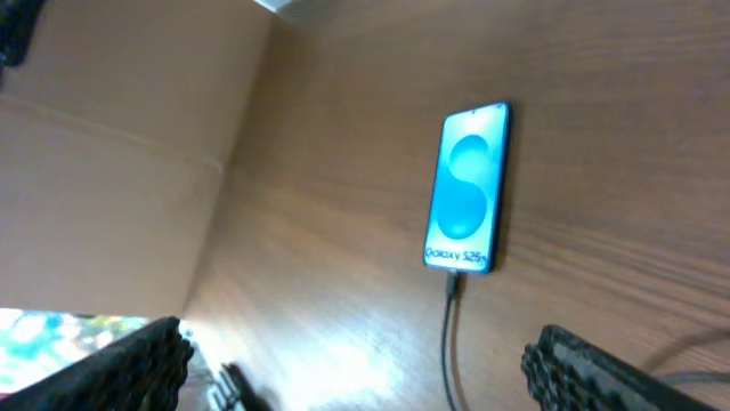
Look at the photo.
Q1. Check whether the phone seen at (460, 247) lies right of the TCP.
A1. yes

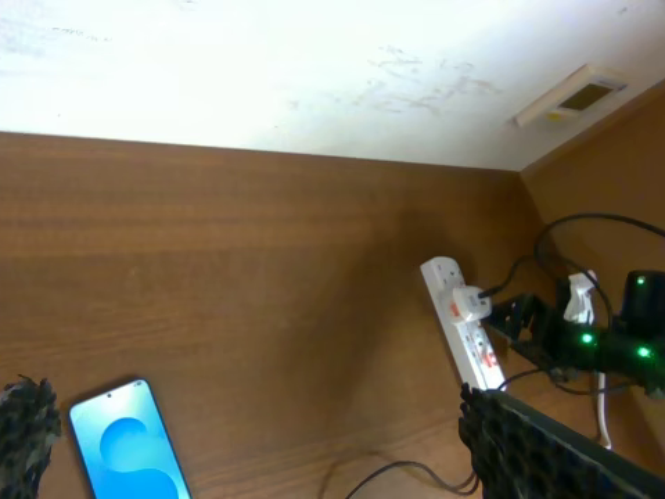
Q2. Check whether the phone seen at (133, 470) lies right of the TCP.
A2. no

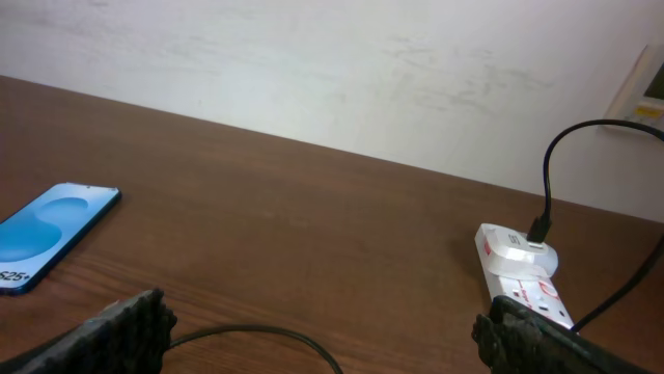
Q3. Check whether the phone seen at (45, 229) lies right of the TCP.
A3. no

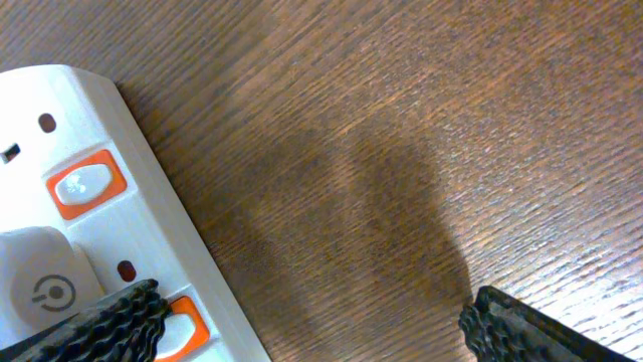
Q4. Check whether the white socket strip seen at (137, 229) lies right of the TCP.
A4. no

